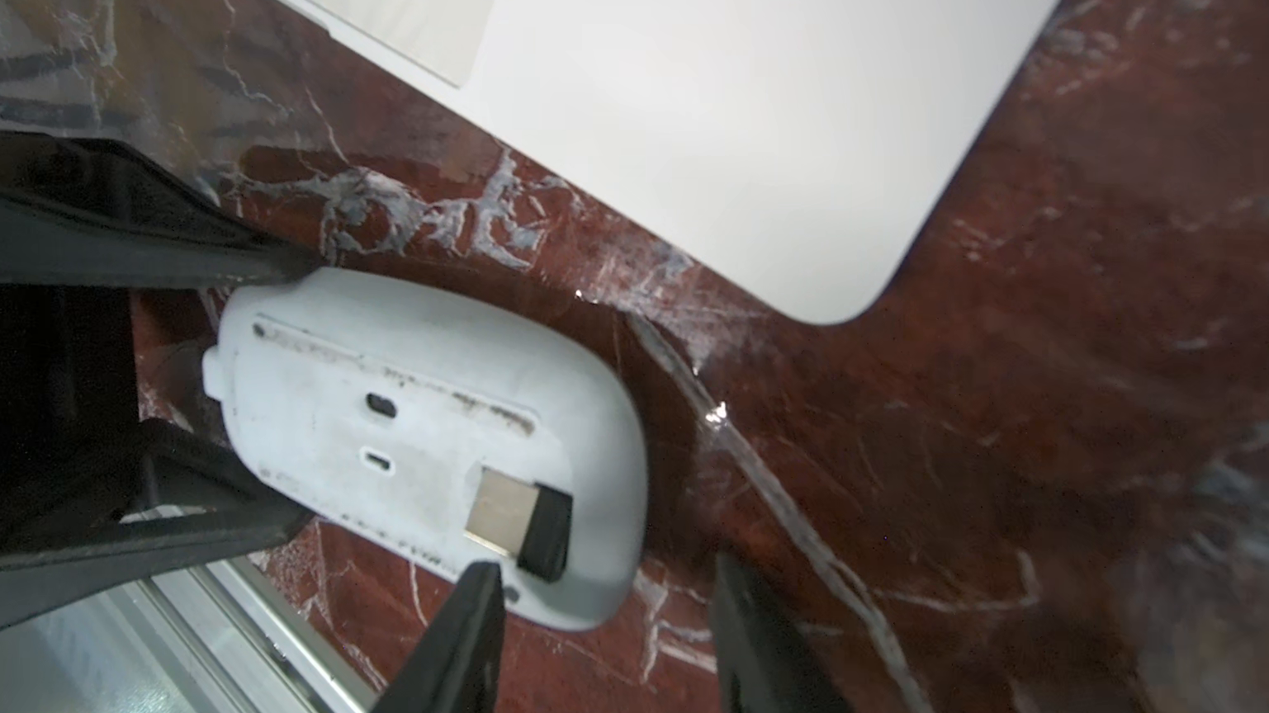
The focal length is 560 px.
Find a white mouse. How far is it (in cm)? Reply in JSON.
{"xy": [428, 428], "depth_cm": 10.7}
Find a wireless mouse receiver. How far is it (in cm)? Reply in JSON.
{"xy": [517, 515], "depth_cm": 10.0}
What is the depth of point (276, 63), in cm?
15.2
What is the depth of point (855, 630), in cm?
10.1
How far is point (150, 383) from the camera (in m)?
0.20
